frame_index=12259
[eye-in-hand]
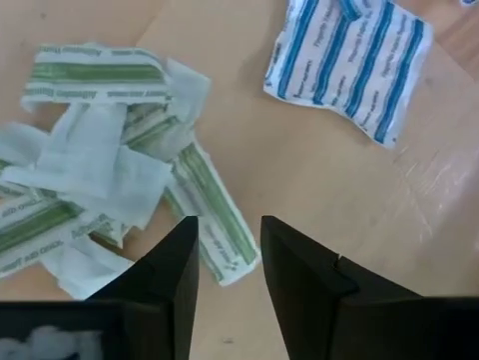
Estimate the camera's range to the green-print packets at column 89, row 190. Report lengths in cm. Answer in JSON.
{"value_cm": 9.9}
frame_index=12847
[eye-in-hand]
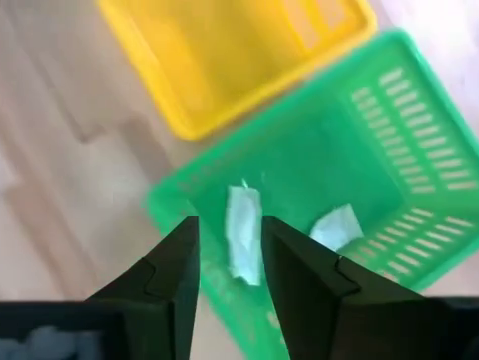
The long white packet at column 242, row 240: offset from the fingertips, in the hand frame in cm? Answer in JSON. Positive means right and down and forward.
{"right_cm": 1.2, "down_cm": 5.1, "forward_cm": 8.0}
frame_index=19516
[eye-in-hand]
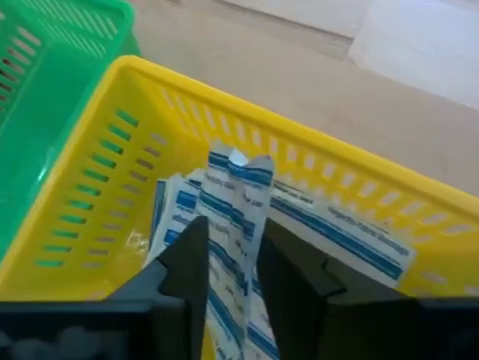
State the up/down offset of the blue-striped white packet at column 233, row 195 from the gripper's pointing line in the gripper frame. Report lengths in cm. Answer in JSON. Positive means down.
{"down_cm": -0.7}
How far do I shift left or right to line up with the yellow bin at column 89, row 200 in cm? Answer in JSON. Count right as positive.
{"right_cm": -6.2}
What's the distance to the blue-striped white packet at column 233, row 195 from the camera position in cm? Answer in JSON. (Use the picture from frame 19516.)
{"value_cm": 12.2}
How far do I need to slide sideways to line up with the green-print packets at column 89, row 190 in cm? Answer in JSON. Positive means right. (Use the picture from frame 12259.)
{"right_cm": -4.6}
